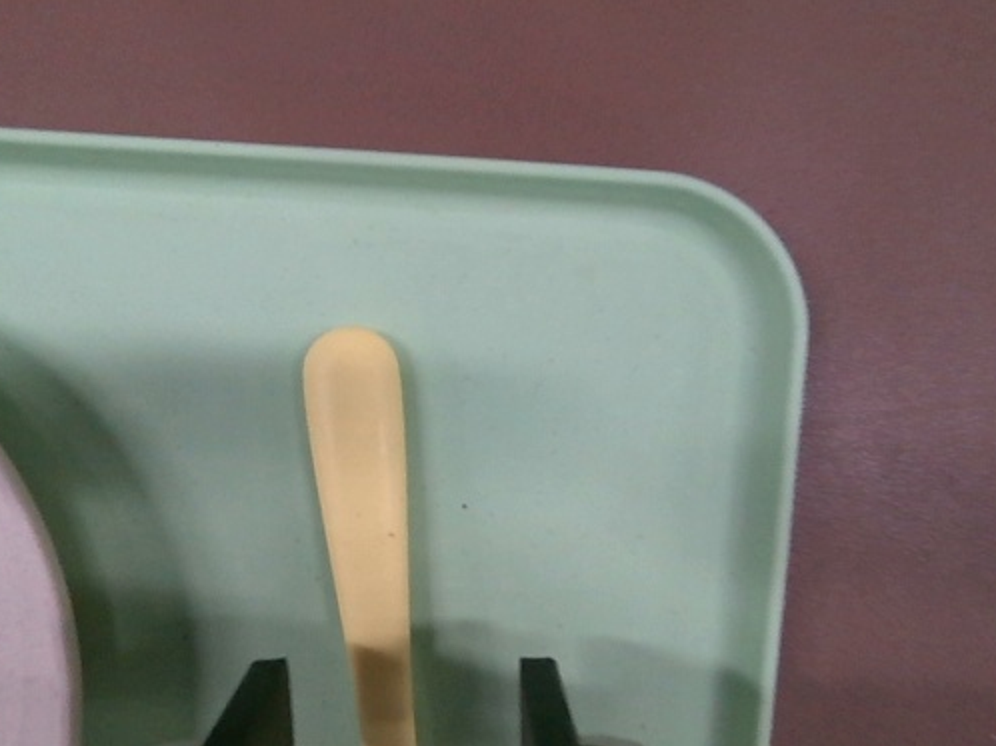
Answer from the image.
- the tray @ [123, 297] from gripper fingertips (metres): 0.113
